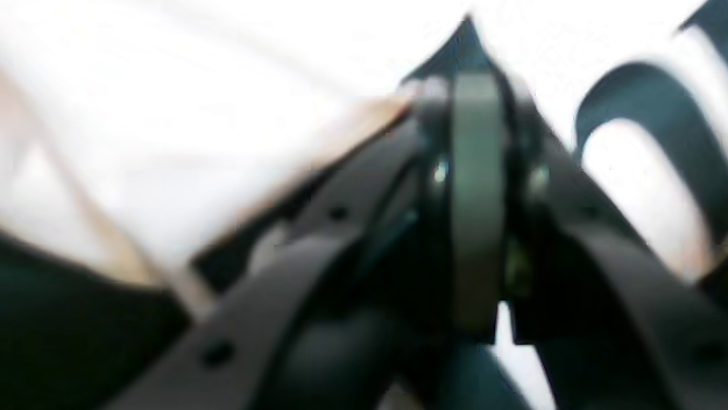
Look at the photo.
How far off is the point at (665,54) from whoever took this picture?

14 centimeters

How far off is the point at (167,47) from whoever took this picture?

14 centimeters

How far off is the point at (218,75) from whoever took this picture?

14 centimeters

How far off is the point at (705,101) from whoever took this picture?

14 centimeters

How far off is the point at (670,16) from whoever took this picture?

14 centimeters

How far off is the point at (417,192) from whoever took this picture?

9 centimeters

